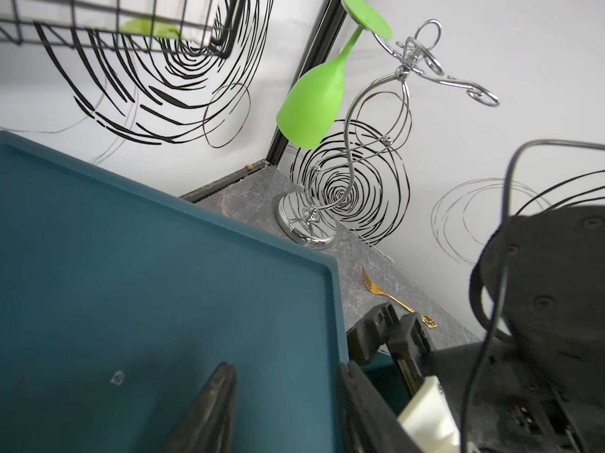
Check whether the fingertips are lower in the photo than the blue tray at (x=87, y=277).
Yes.
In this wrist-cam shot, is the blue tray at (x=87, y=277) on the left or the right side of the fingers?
Left.
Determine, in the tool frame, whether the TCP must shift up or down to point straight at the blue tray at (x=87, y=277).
Up.
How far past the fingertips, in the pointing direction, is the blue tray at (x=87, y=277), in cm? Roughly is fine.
3cm.
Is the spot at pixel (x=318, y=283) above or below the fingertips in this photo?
Above.
